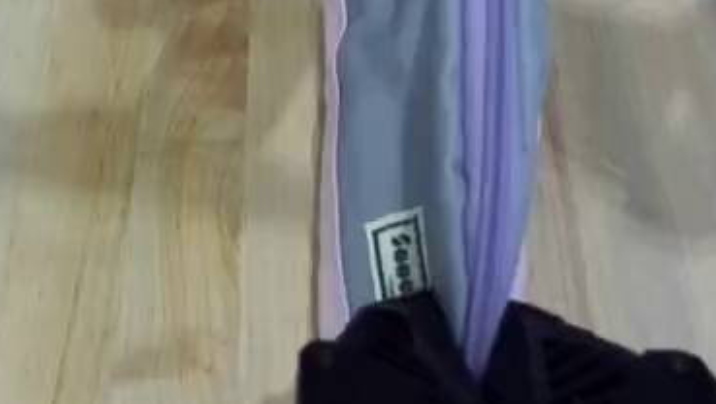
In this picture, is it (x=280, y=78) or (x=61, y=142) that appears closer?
(x=61, y=142)

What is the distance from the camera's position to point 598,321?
280mm

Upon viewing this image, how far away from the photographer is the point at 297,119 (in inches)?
12.12

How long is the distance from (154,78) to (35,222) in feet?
0.271

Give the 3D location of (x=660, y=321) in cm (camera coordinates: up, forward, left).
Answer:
(-4.6, 28.3, -11.6)

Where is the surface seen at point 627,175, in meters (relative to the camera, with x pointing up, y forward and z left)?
(0.010, 0.313, -0.112)

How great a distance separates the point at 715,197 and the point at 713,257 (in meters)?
0.028

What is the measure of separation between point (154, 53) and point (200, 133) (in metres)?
0.048

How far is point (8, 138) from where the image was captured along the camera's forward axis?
28.7cm

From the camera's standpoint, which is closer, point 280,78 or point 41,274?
point 41,274

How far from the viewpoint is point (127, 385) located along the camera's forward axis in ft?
0.805

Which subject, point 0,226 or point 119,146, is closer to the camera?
point 0,226

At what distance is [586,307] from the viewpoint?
28.2 centimetres

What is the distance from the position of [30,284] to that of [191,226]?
0.216 ft

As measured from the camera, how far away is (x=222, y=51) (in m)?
0.321

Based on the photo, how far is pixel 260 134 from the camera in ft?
0.991

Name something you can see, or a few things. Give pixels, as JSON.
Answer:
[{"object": "bag", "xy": [435, 119]}]

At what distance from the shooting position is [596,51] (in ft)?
1.126
